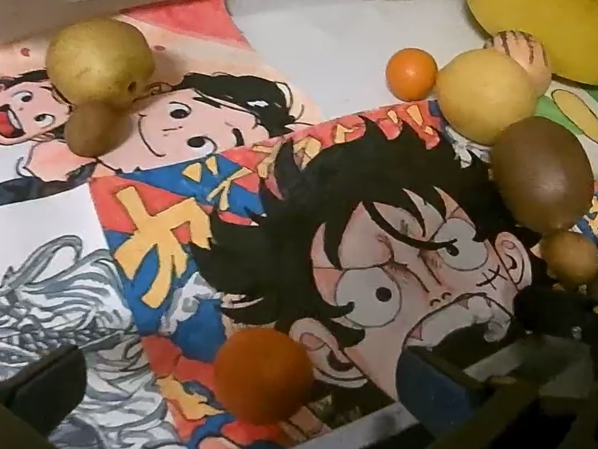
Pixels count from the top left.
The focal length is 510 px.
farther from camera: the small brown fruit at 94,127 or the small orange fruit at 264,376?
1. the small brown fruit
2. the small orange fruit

1

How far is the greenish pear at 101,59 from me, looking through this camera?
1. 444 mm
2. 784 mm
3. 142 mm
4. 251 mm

4

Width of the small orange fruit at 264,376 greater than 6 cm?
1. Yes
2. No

2

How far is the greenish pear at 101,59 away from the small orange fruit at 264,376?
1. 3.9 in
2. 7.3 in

2

